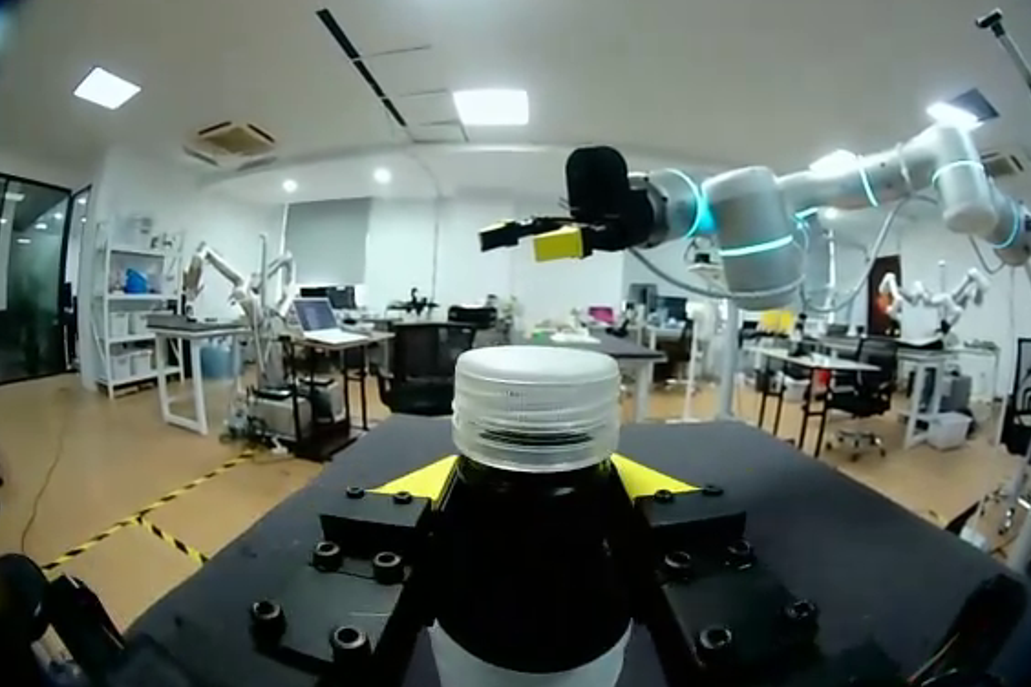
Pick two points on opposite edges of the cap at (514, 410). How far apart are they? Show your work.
Physical size ≈ 4.2 cm
Endpoints: (452, 410), (618, 410)
Size in pixels = 618 - 452 = 166 px
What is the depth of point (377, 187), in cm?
377.8
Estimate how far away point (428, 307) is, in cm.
354.3
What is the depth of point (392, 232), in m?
4.033
